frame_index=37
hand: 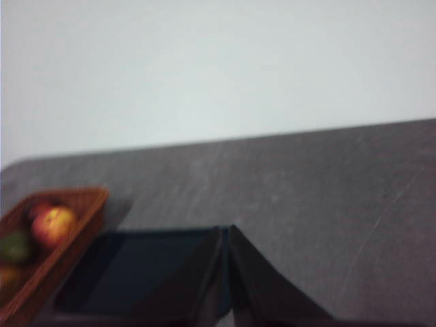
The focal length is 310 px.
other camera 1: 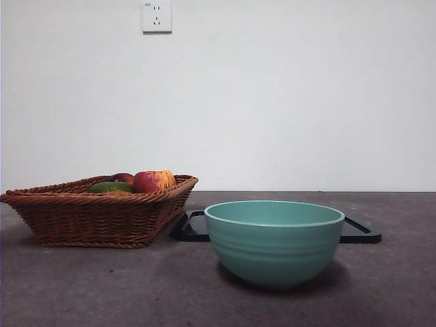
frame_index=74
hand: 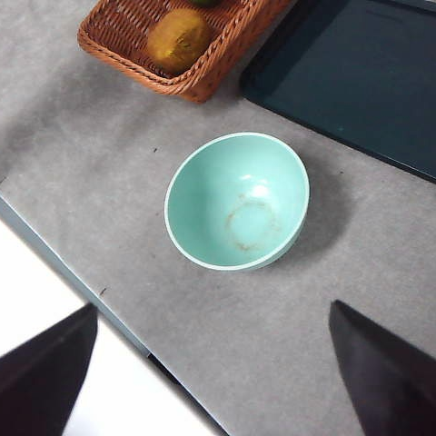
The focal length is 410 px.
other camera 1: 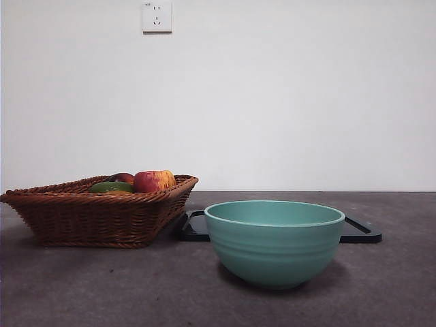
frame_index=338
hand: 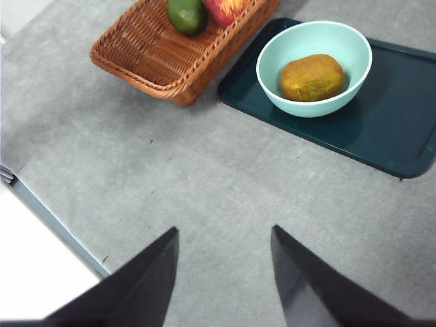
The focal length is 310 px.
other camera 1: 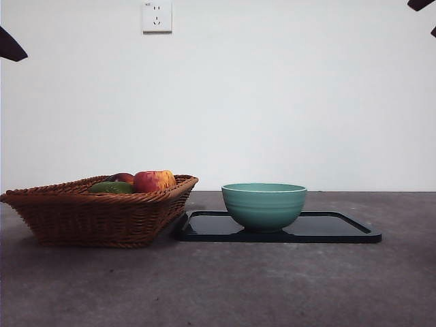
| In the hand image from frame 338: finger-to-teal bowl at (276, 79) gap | 11.4 in |
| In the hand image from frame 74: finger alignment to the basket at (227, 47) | Right 0.5 in / up 3.2 in |
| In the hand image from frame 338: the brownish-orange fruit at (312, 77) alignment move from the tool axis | Right 3.8 in / up 1.5 in |
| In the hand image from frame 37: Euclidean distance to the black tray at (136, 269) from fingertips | 16.1 in |
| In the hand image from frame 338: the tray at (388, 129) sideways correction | Right 7.0 in |
